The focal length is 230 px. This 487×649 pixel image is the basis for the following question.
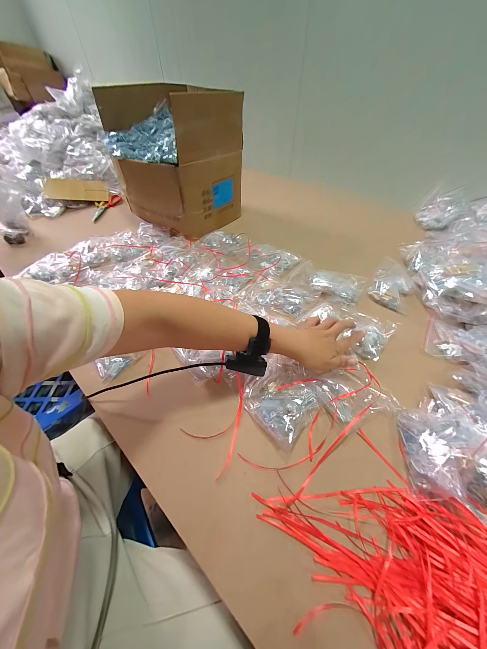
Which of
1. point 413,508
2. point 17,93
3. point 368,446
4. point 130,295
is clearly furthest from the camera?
point 17,93

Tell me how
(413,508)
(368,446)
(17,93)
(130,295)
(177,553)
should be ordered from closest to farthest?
(130,295)
(413,508)
(368,446)
(177,553)
(17,93)

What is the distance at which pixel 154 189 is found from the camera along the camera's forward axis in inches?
27.43

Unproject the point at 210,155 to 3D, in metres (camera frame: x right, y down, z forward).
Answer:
(-0.100, -0.510, 0.678)

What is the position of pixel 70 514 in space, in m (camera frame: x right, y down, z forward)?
(-0.232, 0.255, 0.303)

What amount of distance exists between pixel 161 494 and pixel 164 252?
24.59 inches

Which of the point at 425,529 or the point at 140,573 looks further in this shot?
the point at 140,573

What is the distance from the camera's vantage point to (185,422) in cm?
38.1

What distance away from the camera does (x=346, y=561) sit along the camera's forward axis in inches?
10.68

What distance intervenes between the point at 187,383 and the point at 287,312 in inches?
11.03

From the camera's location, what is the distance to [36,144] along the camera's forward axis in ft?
3.343

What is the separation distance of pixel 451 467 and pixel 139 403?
0.475m

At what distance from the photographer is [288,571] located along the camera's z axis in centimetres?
26.9

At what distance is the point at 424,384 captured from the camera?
412mm

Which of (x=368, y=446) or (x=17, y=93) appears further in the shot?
(x=17, y=93)

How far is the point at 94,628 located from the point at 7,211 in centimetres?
106.4

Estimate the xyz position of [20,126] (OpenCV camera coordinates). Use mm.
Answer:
(-1104, -982, 1116)

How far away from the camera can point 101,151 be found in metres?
1.089

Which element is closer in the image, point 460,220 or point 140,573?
point 140,573

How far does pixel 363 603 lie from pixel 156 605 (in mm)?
289

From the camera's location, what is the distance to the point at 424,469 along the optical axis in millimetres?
310

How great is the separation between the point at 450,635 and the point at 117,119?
133.5 cm

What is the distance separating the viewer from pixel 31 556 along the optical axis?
18.6 centimetres
